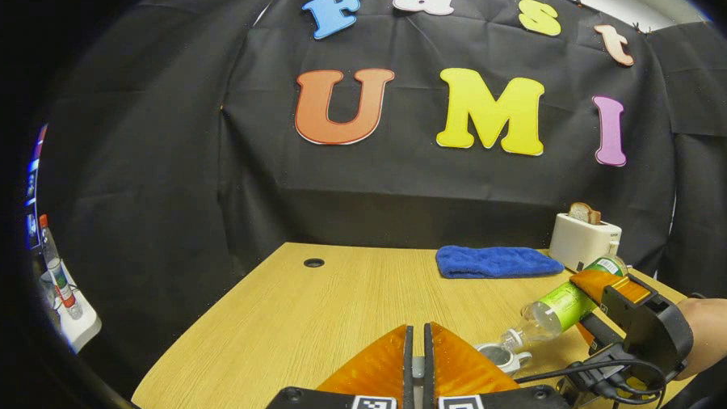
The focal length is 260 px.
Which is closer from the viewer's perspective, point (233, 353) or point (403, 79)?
point (233, 353)

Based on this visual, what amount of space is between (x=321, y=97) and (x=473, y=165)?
52.8 centimetres

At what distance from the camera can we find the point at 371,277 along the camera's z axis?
1.868ft

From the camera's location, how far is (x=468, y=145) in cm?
69.0

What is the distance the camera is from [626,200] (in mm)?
555

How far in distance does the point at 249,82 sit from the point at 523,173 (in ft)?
3.195

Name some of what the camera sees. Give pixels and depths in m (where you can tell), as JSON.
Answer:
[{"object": "white toaster", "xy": [586, 239], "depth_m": 0.457}, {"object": "folded blue cloth", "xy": [496, 261], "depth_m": 0.579}, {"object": "wooden table", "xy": [287, 322], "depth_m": 0.381}, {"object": "bottle", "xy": [558, 306]}]

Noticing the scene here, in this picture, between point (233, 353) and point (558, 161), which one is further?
point (558, 161)

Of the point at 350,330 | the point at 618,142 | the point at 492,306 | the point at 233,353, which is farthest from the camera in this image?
the point at 618,142

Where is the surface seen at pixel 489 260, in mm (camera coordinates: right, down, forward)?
(317, 162, 586)

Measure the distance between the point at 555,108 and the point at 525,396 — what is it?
2.975 feet

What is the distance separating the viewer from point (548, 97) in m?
0.617

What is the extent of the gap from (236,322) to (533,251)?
73.8 cm

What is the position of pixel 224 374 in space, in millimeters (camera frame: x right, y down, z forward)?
(-202, 240, 232)

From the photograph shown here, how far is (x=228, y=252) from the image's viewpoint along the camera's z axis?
2.657 ft

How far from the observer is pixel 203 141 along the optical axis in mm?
706

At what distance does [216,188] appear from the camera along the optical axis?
773mm

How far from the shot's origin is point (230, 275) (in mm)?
806
